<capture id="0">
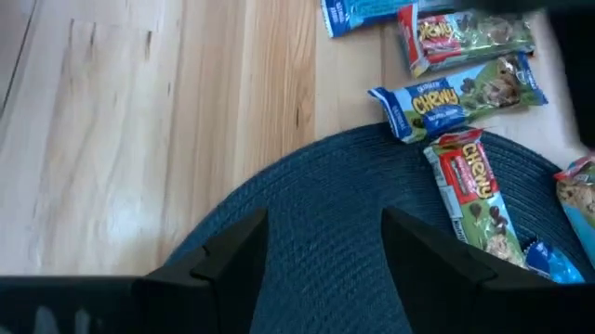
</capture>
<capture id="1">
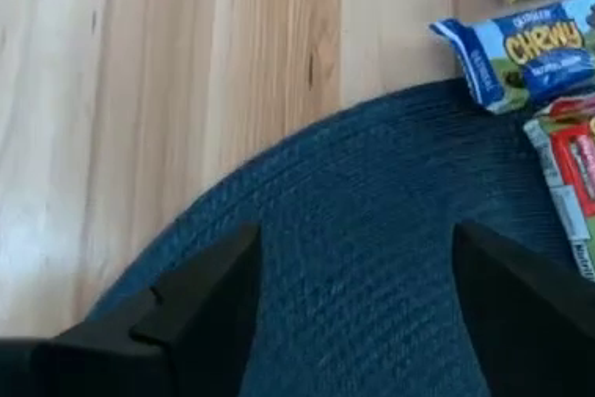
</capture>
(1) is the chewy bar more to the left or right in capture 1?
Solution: right
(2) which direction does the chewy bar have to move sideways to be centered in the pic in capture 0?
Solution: left
